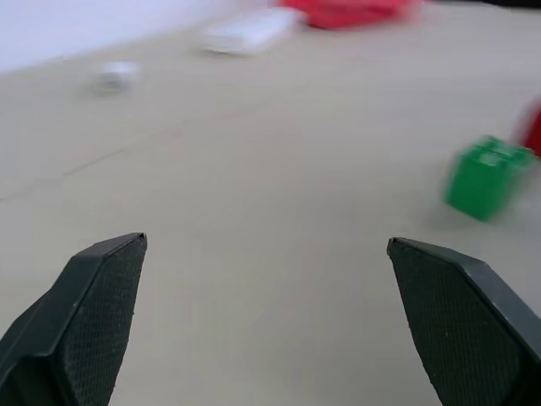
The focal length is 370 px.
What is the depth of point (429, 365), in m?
0.080
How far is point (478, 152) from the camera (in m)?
0.234
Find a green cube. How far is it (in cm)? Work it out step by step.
Location: (486, 177)
Endpoints: (461, 210), (508, 143)
Size in pixels = sqrt((508 - 461)^2 + (210 - 143)^2) = 82 px
Real size: about 5.0 cm
Depth = focal length * real size / size in pixels = 370 * 5.0 / 82 = 22.6 cm
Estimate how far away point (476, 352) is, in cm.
6.6
